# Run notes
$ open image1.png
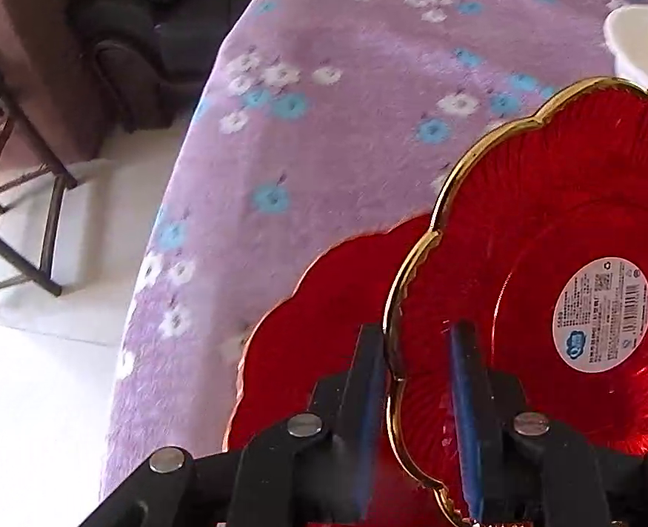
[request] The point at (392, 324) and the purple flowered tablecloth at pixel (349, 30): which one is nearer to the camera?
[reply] The point at (392, 324)
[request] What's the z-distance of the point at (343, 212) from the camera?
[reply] 26.2 cm
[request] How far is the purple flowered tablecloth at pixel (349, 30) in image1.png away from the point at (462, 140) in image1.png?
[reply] 13.8 cm
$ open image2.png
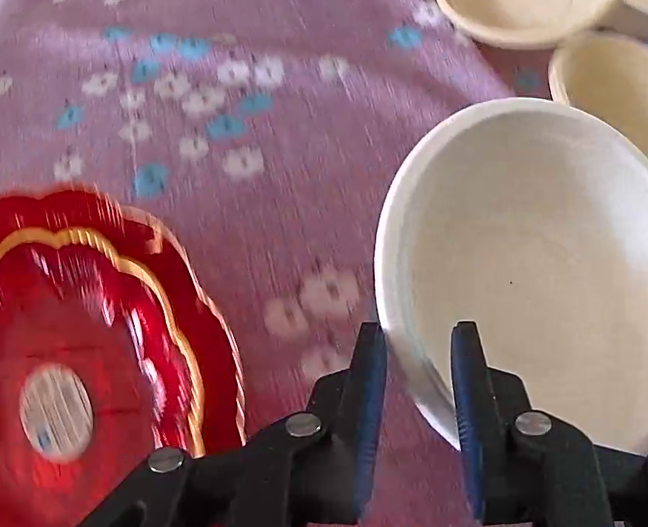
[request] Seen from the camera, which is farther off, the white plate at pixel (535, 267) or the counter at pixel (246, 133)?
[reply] The counter
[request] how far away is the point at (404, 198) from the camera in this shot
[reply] 12.7 cm
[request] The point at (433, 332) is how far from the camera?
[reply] 14.1 cm
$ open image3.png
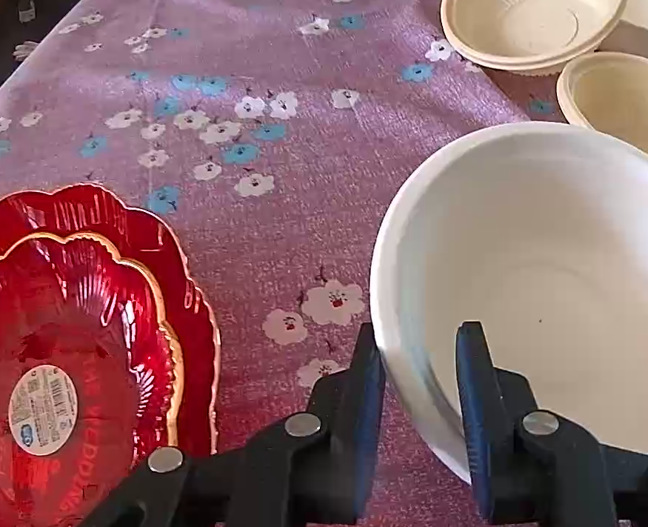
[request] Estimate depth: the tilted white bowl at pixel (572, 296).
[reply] 14.9 cm
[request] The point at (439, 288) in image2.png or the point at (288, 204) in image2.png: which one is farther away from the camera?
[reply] The point at (288, 204) in image2.png
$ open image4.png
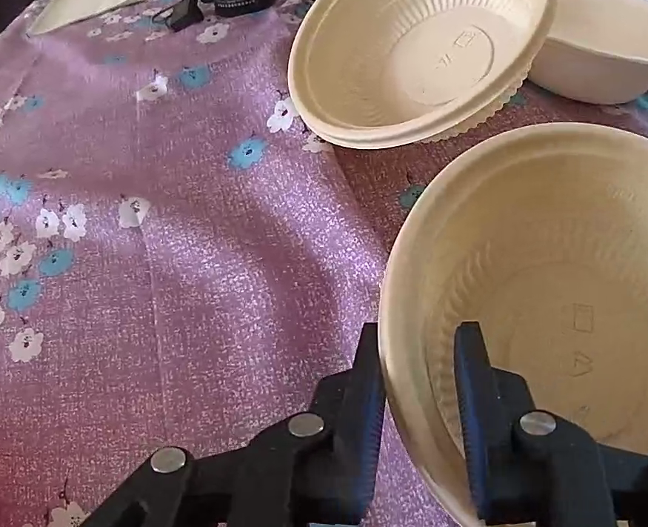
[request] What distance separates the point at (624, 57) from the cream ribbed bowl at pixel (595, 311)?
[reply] 14.4 cm
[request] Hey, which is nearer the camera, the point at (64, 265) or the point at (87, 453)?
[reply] The point at (87, 453)
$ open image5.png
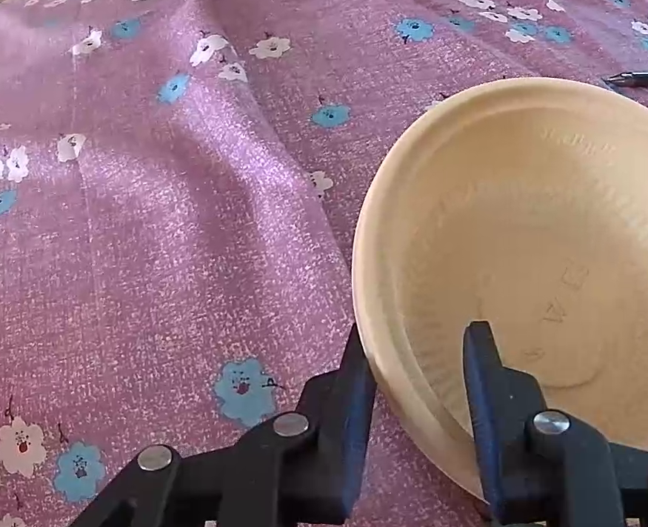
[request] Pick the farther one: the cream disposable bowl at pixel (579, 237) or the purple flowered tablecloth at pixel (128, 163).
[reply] The purple flowered tablecloth
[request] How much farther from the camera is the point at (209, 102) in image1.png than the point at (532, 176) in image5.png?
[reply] 16.9 cm
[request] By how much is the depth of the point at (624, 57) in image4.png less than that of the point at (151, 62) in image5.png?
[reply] 7.1 cm
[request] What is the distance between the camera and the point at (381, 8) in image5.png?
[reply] 26.6 cm
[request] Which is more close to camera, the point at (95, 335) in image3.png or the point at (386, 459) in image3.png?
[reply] The point at (386, 459) in image3.png
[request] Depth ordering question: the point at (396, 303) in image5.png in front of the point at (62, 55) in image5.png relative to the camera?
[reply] Yes
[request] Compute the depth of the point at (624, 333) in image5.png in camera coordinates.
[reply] 13.7 cm
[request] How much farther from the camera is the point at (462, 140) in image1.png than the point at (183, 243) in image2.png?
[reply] 5.8 cm
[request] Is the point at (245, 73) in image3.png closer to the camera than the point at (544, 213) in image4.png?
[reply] No
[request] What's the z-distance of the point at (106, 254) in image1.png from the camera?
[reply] 119.7 cm
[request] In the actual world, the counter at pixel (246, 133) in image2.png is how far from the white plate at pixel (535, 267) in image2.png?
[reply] 17.4 cm
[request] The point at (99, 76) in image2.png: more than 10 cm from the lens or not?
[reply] Yes
